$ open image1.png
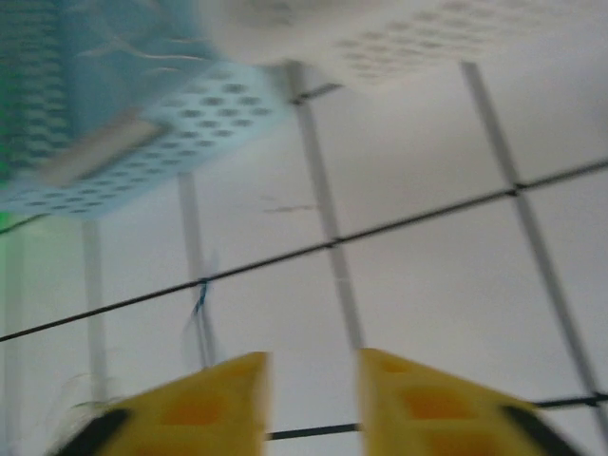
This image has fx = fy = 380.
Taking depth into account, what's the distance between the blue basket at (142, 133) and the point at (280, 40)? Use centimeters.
The point at (280, 40) lies at a distance from the blue basket at (142, 133) of about 10.2 centimeters.
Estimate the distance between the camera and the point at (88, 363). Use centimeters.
In this image, the depth of the point at (88, 363) is roughly 28.2 centimeters.
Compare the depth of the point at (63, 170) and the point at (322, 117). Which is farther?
Of the pair the point at (63, 170) and the point at (322, 117), the one farther out is the point at (322, 117).
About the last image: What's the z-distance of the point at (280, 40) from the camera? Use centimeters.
Seen from the camera, the point at (280, 40) lies at a depth of 13.0 centimeters.
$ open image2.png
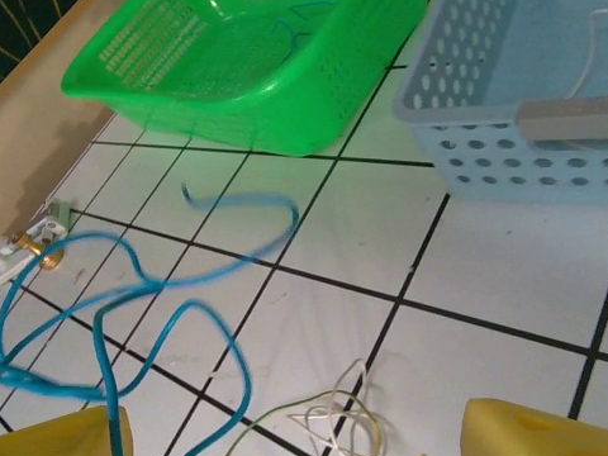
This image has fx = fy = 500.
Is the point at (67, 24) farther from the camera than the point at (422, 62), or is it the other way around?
Of the point at (67, 24) and the point at (422, 62), the one farther from the camera is the point at (67, 24).
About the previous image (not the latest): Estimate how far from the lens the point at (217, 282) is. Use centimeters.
Along the camera's viewing axis, the point at (217, 282) is 24.9 centimeters out.
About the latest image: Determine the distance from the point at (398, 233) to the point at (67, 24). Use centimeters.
The point at (398, 233) and the point at (67, 24) sit about 59.9 centimeters from each other.
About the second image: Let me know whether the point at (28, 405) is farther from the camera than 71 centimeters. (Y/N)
N
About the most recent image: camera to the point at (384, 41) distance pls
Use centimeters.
Measured from the camera, the point at (384, 41) is 39.7 centimeters away.
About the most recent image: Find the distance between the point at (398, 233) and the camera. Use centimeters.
The camera sees the point at (398, 233) at a depth of 32.0 centimeters.
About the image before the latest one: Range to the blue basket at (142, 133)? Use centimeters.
Looking through the camera, the blue basket at (142, 133) is about 19.6 centimeters away.
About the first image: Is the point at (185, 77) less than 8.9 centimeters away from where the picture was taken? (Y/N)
N
